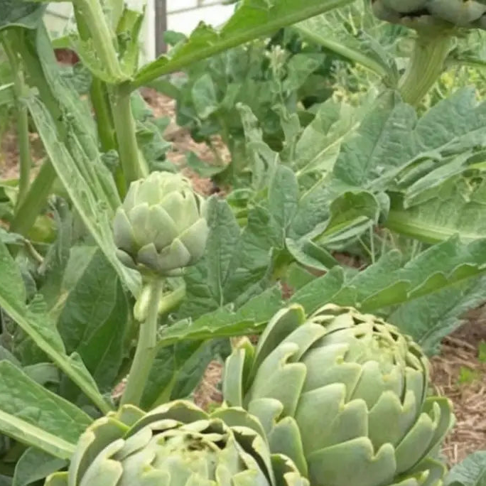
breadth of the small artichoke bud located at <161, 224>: 0.050 meters
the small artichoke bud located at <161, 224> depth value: 0.705 meters
